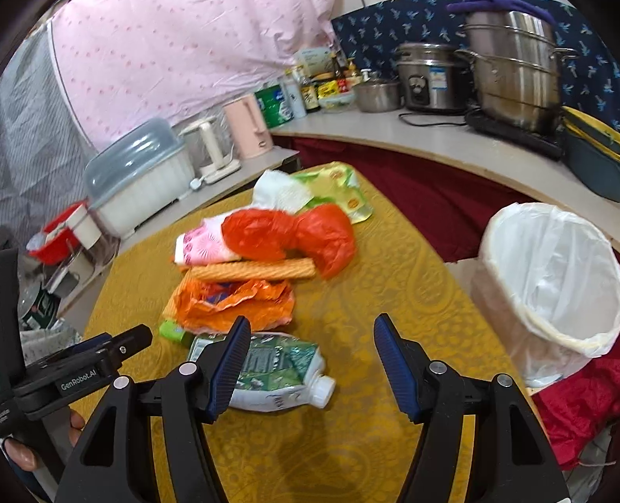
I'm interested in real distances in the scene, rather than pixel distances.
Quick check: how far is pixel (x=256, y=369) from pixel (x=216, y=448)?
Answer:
Around 10.2 centimeters
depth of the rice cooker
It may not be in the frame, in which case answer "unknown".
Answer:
Around 54.8 centimeters
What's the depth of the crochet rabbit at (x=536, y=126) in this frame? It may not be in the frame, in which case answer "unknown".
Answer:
unknown
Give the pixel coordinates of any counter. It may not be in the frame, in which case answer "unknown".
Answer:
(x=449, y=140)
